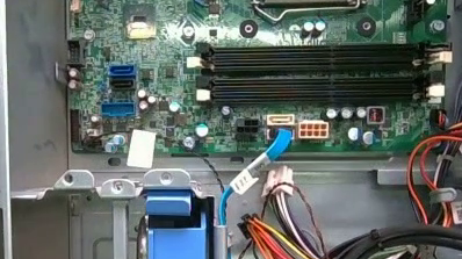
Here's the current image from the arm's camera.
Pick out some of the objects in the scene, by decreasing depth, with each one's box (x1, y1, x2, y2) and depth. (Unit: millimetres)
black RAM slot: [209, 77, 425, 105]; 296 mm
black RAM slot: [198, 44, 426, 75]; 296 mm

